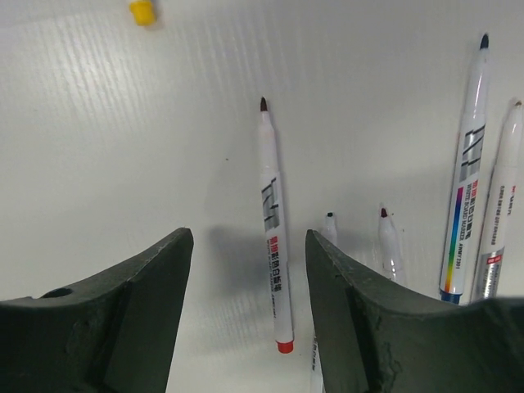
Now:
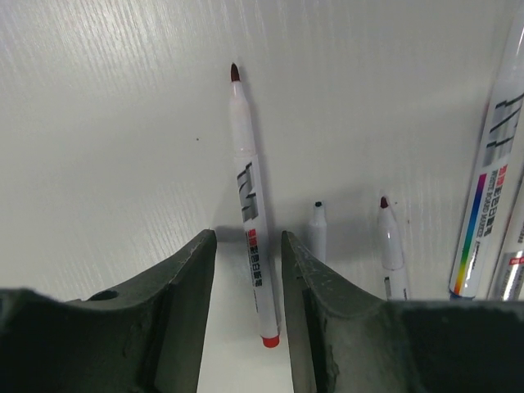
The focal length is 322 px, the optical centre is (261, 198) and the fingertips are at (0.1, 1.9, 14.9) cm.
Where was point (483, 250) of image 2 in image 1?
[465, 252]
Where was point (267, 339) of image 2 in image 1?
[282, 344]
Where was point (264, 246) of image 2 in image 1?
[284, 252]
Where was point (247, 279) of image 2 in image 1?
[266, 285]
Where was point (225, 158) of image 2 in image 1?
[251, 175]
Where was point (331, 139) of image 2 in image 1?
[339, 160]
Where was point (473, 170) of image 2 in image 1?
[452, 184]
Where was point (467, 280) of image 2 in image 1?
[455, 279]
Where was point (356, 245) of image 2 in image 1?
[361, 250]
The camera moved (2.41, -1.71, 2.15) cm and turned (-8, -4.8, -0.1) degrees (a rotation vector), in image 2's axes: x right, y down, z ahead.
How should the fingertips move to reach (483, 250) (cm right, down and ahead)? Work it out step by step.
Match in image 1: (465, 252)
Lens distortion: small
With the camera's turn undone = (465, 252) rotated by (8, 4.8, 0.1) degrees = (502, 209)
Disparity in y = 209 - 250 = -41 px
Pixels from centre = 209 - 198 = 11 px
Depth = (focal length · move down - pixels from centre · move ahead) / disparity = (322 · (-1.71) - 11 · 2.15) / (-41) = (-550.62 - 23.65) / (-41) = -574.27 / (-41) = 14.0 cm
Right of the camera ≈ 9.8 cm
Down from the camera ≈ 2.3 cm
Offset = (right, down, depth) - fingertips = (9.8, 2.3, 14.0) - (0.1, 1.9, 14.9) = (9.7, 0.4, -0.9) cm
Would the fingertips close on that exact spot? no
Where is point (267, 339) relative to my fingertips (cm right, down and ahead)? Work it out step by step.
Match in image 1: (282, 344)
Lens distortion: small
With the camera's turn undone = (282, 344) rotated by (8, 4.8, 0.1) degrees = (307, 294)
Disparity in y = 294 - 339 = -45 px
Pixels from centre = 294 - 198 = 96 px
Depth = (focal length · move down - pixels from centre · move ahead) / disparity = (322 · (-1.71) - 96 · 2.15) / (-45) = (-550.62 - 206.4) / (-45) = -757.02 / (-45) = 16.8 cm
Right of the camera = (x - centre x) · depth / focal length = (267 - 261) · 16.8 / 322 = 0.3 cm
Down from the camera = (y - centre y) · depth / focal length = (339 - 198) · 16.8 / 322 = 7.4 cm
Offset = (right, down, depth) - fingertips = (0.3, 7.4, 16.8) - (0.1, 1.9, 14.9) = (0.2, 5.5, 1.9) cm
Would the fingertips close on that exact spot? no
